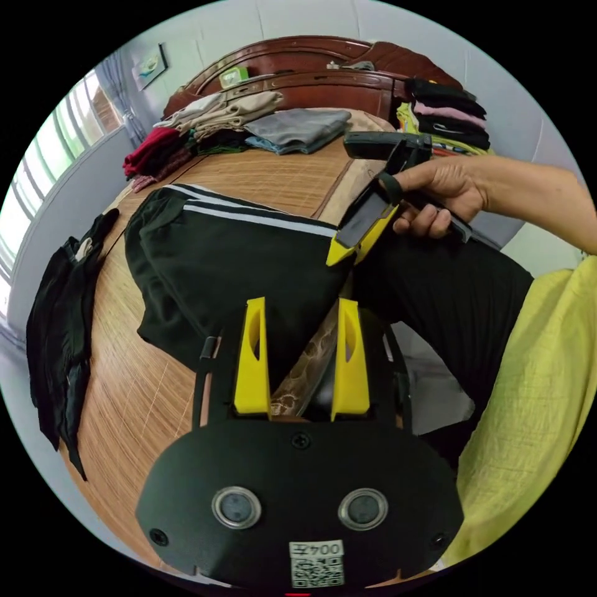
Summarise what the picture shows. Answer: A person uses hand-held grippers with yellow jaws to handle dark clothing on a bed, with piles of folded clothes near the wooden headboard.
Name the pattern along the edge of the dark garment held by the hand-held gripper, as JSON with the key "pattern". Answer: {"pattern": "white stripes"}
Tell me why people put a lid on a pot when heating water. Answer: A lid traps heat and steam, so the water boils faster.
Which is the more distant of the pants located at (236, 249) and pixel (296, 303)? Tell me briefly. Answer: That would be the pants located at (236, 249).
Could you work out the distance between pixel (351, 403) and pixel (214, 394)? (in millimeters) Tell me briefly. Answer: My estimate is 57 millimeters.
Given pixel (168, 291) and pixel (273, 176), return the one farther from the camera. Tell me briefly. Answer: Pixel (273, 176) is further.
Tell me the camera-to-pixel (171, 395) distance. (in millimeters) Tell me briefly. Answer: About 235 millimeters from the camera.
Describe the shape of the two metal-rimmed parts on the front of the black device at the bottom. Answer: They are round.
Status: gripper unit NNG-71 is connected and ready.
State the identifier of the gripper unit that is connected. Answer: The connected gripper unit is NNG-71.
